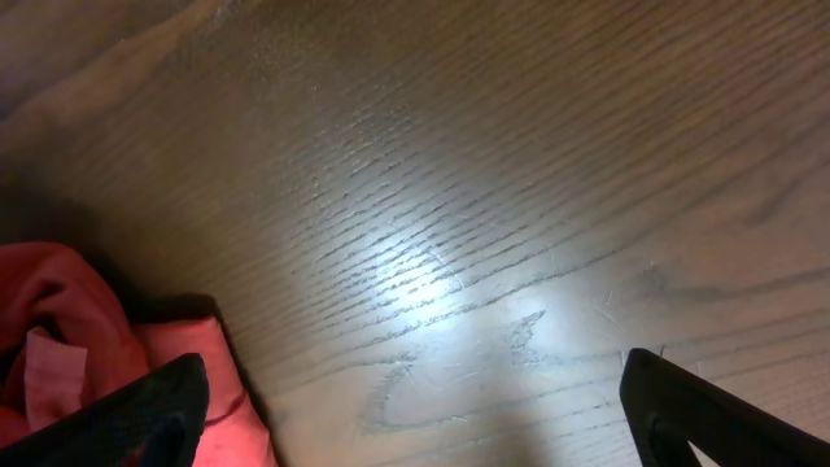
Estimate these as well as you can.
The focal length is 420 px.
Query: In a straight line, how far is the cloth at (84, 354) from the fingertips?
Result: 17.6 cm.
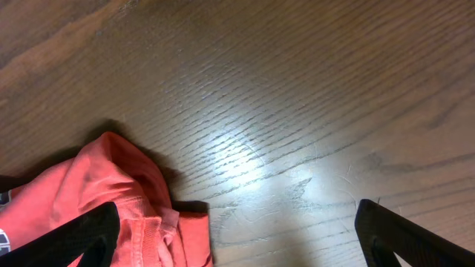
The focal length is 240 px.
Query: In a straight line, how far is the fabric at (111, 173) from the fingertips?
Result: 12.8 cm.
